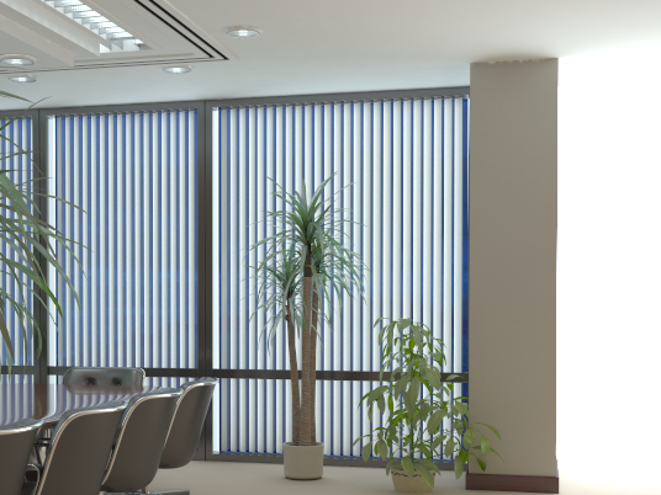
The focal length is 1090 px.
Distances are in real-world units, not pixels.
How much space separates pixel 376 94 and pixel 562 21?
2325 millimetres

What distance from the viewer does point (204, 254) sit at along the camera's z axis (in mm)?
9110

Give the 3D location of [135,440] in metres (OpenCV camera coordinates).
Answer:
(-1.03, 1.02, 5.64)

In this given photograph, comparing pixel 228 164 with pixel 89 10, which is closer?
pixel 89 10

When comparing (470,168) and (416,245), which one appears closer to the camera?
(470,168)

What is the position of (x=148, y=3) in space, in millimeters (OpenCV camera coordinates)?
(-1027, -1373, 6172)

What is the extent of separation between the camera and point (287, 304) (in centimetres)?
828

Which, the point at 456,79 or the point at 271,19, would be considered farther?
the point at 456,79

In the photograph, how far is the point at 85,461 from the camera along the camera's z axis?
16.1ft

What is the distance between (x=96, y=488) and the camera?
507cm

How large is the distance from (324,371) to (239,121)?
2231 millimetres

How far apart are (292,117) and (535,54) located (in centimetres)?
228

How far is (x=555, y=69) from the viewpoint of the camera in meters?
7.81

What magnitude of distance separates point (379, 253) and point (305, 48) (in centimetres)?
213

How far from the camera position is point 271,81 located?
8.48 metres

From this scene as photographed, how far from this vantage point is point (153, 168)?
9.37 meters

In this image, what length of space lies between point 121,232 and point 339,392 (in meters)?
2.35

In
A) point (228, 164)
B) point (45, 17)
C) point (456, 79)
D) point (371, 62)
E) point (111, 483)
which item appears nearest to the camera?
point (111, 483)

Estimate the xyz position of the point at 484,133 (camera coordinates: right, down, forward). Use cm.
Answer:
(108, -80, 788)

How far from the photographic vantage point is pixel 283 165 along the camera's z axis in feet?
30.1

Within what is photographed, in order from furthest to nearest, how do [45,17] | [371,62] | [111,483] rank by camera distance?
1. [371,62]
2. [45,17]
3. [111,483]

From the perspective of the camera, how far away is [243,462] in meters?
8.96

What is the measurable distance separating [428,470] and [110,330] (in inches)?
132
